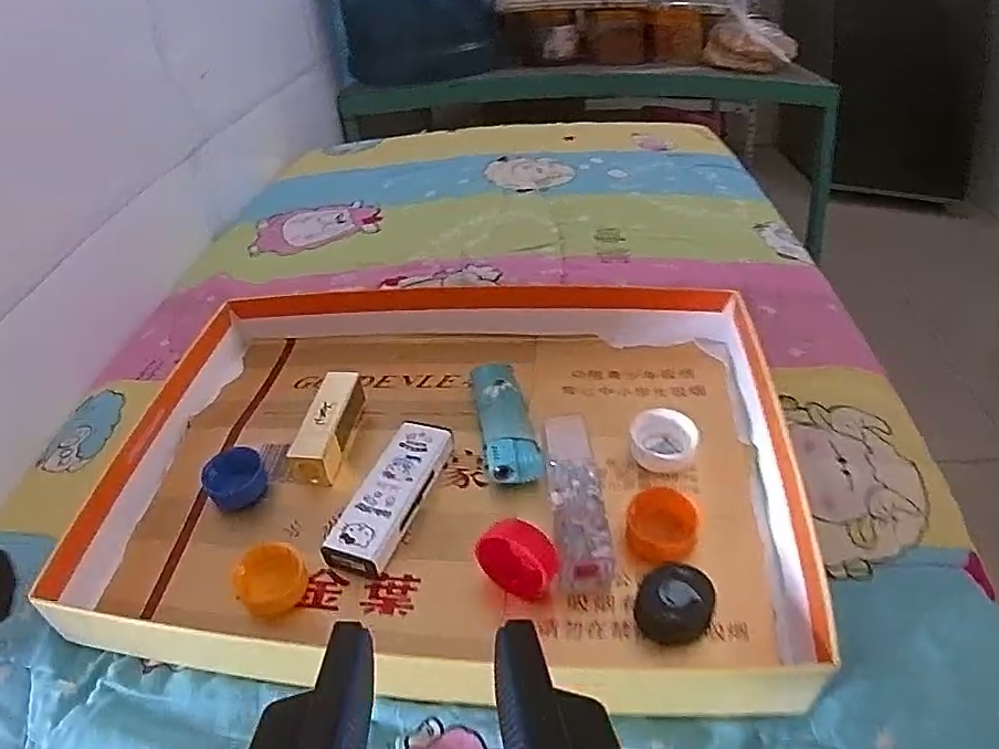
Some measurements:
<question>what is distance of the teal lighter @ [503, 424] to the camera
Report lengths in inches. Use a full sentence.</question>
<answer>The teal lighter @ [503, 424] sits 12.0 in from the camera.</answer>
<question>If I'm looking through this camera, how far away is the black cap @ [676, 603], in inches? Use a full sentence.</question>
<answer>The distance between the lens and the black cap @ [676, 603] is 8.9 in.</answer>
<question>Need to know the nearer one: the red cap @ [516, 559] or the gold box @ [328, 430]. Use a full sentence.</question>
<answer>Looking at the red cap @ [516, 559] and the gold box @ [328, 430], the camera sits closer to the red cap.</answer>
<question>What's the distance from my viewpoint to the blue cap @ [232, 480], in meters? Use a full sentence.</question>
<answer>The blue cap @ [232, 480] lies at roughly 0.308 m from the camera.</answer>
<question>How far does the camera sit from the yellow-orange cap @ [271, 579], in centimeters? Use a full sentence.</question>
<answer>Measured from the camera, the yellow-orange cap @ [271, 579] is 26.5 cm away.</answer>
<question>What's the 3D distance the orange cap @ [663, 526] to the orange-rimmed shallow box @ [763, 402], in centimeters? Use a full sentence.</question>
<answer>Measured point to point, the orange cap @ [663, 526] and the orange-rimmed shallow box @ [763, 402] are 7.9 cm apart.</answer>
